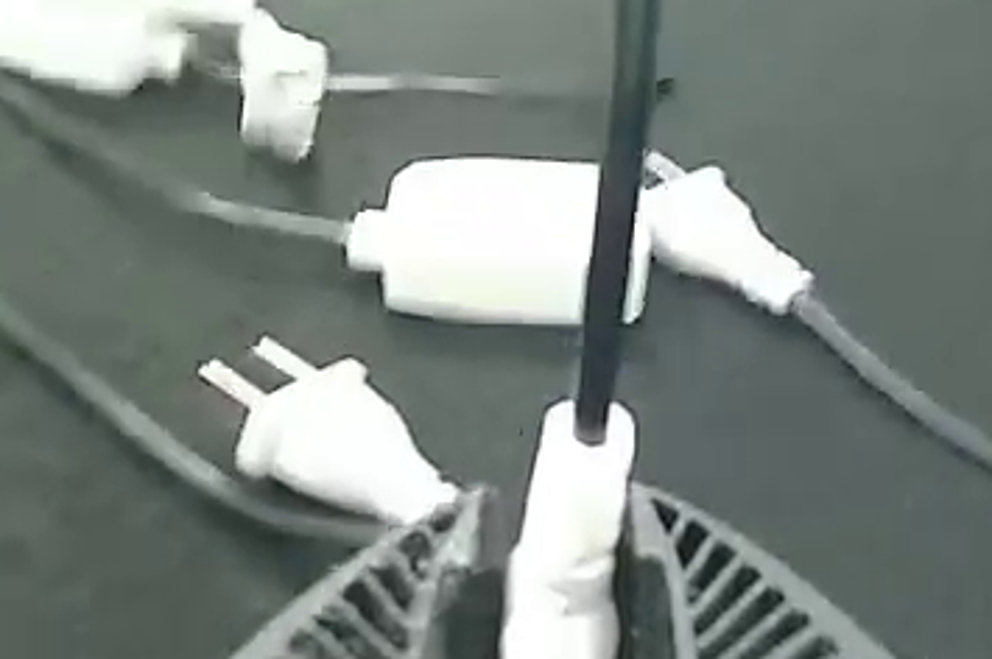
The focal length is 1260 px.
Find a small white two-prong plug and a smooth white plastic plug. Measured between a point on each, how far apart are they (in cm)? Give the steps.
Small white two-prong plug: pixel (325, 437), depth ~ 19.5 cm
Smooth white plastic plug: pixel (479, 235), depth ~ 22.9 cm
Gap in the image plane ~ 3.9 cm
Depth gap = 22.9 - 19.5 = 3.4 cm
Distance = sqrt(gap in the image plane**2 + depth gap**2) = sqrt(3.9**2 + 3.4**2) = 5.2 cm
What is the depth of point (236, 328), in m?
0.225
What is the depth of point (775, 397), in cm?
22.9
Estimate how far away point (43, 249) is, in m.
0.232
